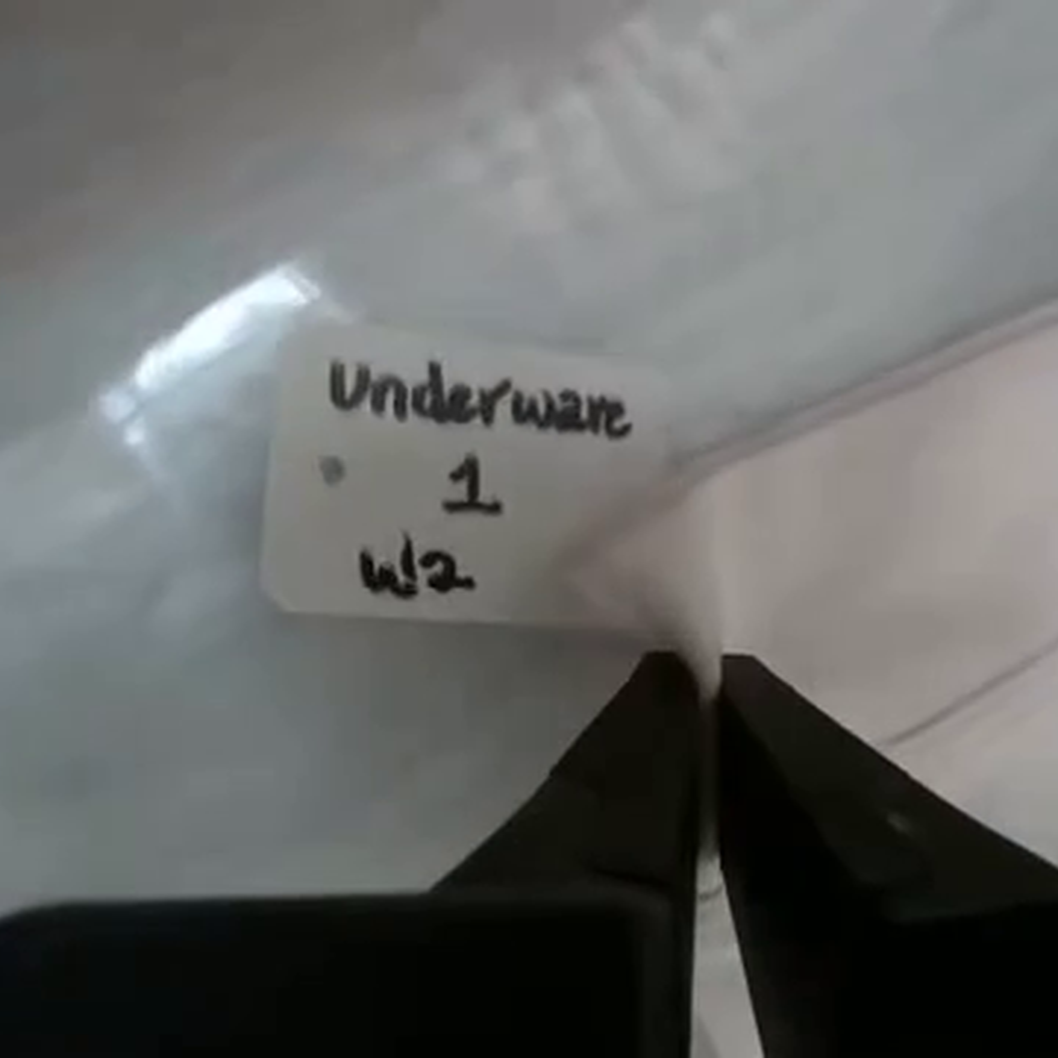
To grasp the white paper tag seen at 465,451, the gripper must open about 4.9 cm.
